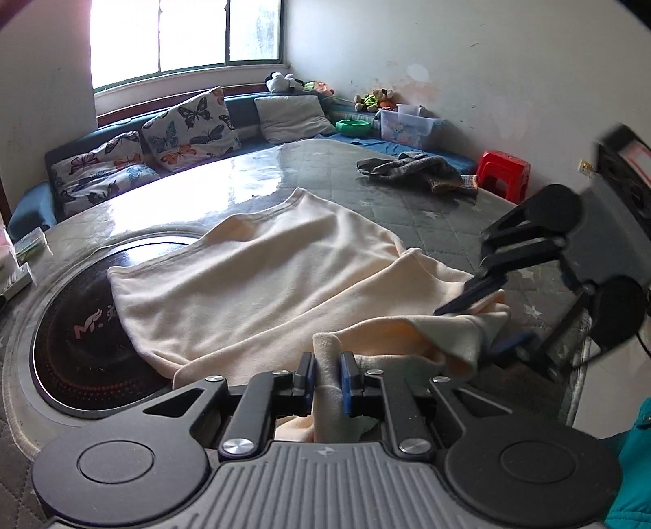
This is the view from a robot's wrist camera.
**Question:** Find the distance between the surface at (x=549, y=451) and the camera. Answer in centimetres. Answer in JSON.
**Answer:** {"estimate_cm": 4.6}

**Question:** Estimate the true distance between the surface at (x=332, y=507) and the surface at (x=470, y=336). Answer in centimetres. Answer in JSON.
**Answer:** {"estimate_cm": 17.3}

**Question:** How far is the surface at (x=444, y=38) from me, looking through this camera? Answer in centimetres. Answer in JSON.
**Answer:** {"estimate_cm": 153.8}

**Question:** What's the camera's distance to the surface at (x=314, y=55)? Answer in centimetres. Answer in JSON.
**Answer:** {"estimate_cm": 239.4}

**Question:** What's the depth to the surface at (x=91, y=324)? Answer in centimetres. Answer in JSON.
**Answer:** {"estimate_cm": 22.5}

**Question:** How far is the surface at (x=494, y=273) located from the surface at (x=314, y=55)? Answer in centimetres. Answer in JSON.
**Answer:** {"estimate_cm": 320.1}

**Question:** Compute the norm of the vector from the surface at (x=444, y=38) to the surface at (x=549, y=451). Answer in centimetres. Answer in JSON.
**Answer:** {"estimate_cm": 251.3}

